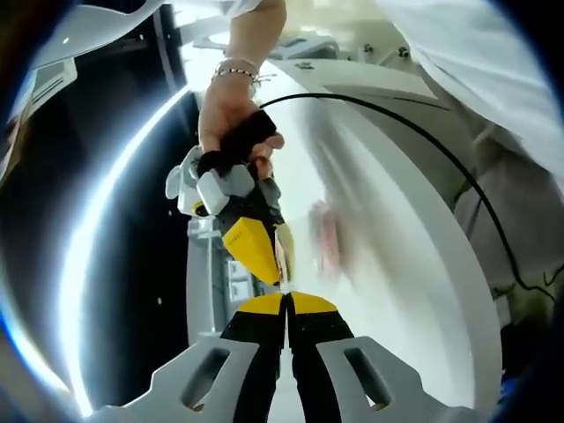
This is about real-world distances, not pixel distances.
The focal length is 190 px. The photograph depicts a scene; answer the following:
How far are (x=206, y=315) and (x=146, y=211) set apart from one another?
2.05 metres

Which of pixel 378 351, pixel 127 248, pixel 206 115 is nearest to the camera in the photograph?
pixel 378 351

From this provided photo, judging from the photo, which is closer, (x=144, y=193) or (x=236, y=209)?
(x=236, y=209)

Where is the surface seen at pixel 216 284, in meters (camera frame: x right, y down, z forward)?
(-1.065, 1.107, 2.578)

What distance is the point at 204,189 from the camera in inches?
5.86

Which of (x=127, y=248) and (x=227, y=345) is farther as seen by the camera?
(x=127, y=248)

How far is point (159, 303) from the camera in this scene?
220.8cm

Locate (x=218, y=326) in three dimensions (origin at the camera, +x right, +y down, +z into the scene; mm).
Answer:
(-956, 1617, 2157)

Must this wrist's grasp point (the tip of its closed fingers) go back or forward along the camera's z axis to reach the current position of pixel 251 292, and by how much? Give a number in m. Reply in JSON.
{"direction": "forward", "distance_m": 2.237}

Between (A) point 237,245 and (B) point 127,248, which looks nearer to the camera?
(A) point 237,245

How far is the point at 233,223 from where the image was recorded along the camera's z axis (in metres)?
0.14

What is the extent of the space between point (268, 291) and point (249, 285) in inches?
27.17

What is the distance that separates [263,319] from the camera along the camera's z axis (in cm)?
7.7

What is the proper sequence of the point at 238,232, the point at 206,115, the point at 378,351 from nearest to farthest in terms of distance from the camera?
the point at 378,351, the point at 238,232, the point at 206,115

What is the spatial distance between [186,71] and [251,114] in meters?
4.67

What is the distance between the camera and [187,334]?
2511 mm

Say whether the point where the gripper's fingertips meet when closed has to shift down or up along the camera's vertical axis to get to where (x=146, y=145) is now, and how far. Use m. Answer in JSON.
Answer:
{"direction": "up", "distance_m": 1.259}

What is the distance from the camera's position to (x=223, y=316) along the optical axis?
246.1 cm

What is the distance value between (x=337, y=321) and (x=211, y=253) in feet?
9.74

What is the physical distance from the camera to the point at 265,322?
0.246 ft

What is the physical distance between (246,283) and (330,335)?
2.63m

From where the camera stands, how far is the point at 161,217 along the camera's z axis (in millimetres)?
2882

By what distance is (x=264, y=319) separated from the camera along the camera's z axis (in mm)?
77

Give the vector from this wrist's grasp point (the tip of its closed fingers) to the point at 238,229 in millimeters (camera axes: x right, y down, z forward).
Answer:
(-34, -37, 16)

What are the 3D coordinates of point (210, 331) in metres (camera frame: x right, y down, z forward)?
(-1.298, 2.056, 2.537)

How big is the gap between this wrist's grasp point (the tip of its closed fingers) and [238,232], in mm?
51
